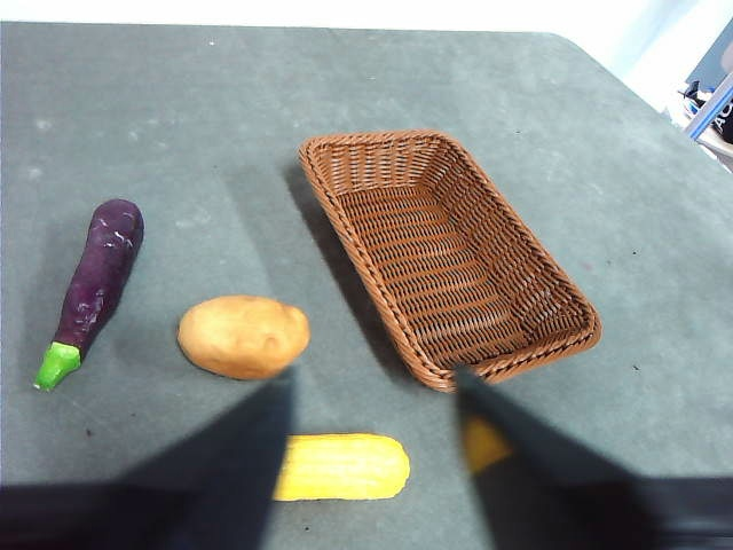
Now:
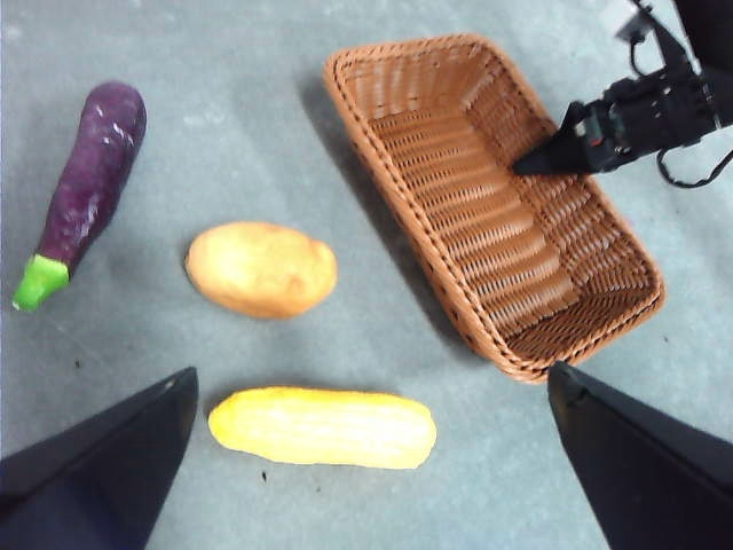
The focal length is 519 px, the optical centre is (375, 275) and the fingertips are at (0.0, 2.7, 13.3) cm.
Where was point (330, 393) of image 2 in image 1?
[308, 436]
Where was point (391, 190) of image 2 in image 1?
[352, 254]
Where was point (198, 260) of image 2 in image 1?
[187, 331]
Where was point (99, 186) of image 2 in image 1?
[104, 281]
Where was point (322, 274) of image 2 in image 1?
[295, 332]
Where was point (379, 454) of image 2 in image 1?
[357, 486]
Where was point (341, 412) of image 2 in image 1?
[318, 450]
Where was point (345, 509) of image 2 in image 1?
[333, 545]
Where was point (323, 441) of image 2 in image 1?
[304, 477]
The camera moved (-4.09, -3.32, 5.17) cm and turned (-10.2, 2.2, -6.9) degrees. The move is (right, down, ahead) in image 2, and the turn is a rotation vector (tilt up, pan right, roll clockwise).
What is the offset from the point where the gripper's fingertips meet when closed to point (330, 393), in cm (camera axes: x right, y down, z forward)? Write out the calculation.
Same point in image 1: (308, 436)
Lens distortion: small
Corrected for the turn = (308, 436) rotated by (10.2, -2.2, 6.9) degrees = (278, 330)
Parallax in y = 330 - 393 = -63 px
Pixels from centre = 330 - 275 = 55 px
Depth = (focal length * move down - pixels from centre * move ahead) / parallax = (519 * (-3.32) - 55 * 5.17) / (-63) = (-1723.08 - 284.35) / (-63) = -2007.43 / (-63) = 31.9 cm
Right of the camera = (x - centre x) * depth / focal length = (330 - 375) * 31.9 / 519 = -2.8 cm
Down from the camera = (y - centre y) * depth / focal length = (393 - 275) * 31.9 / 519 = 7.3 cm
Offset = (right, down, depth) - fingertips = (-2.8, 7.3, 31.9) - (0.0, 2.7, 13.3) = (-2.8, 4.6, 18.6) cm
If I closed now, would that point be between the fingertips? no
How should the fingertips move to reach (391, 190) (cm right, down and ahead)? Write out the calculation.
Same point in image 1: (352, 254)
Lens distortion: small
Corrected for the turn = (352, 254) rotated by (10.2, -2.2, 6.9) degrees = (340, 156)
Parallax in x = 340 - 391 = -51 px
Pixels from centre = 340 - 375 = -35 px
Depth = (focal length * move right - pixels from centre * move ahead) / parallax = (519 * (-4.09) - (-35) * 5.17) / (-51) = (-2122.71 - (-180.95)) / (-51) = -1941.76 / (-51) = 38.1 cm
Right of the camera = (x - centre x) * depth / focal length = (391 - 375) * 38.1 / 519 = 1.2 cm
Down from the camera = (y - centre y) * depth / focal length = (190 - 275) * 38.1 / 519 = -6.2 cm
Offset = (right, down, depth) - fingertips = (1.2, -6.2, 38.1) - (0.0, 2.7, 13.3) = (1.2, -8.9, 24.8) cm
If I closed now, would that point be between the fingertips? no
